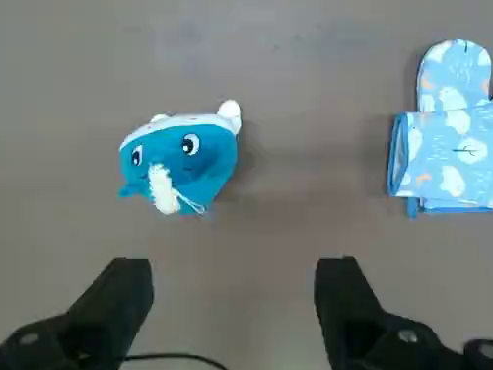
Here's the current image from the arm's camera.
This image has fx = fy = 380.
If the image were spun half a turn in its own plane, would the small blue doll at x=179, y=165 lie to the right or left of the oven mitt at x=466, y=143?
right

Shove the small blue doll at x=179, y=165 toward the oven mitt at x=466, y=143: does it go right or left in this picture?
right

